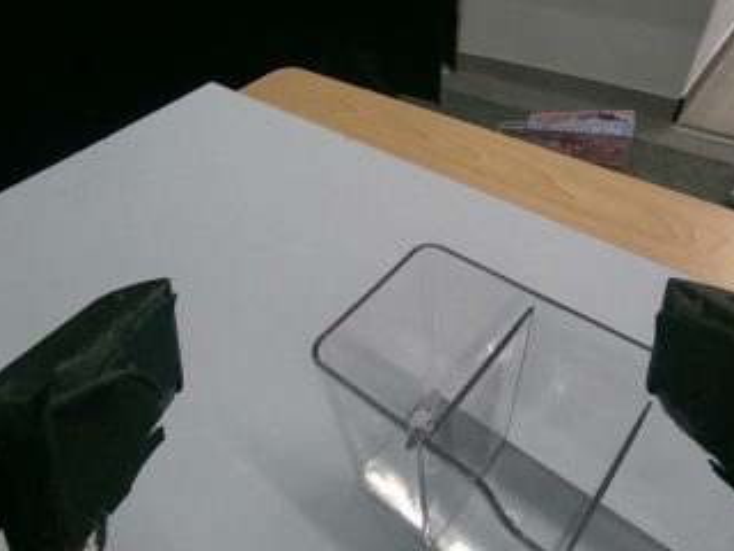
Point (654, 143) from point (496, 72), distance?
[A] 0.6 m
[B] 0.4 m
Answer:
[A]
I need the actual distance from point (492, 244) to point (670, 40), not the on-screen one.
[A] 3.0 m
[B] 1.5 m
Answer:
[B]
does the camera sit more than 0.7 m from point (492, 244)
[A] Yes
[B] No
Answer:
[B]
